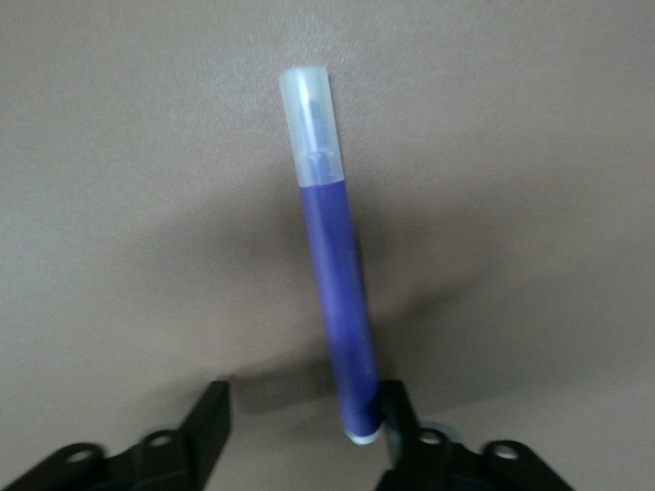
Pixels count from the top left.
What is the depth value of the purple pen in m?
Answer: 0.12
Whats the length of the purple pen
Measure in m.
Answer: 0.13
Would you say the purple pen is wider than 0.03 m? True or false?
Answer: False.
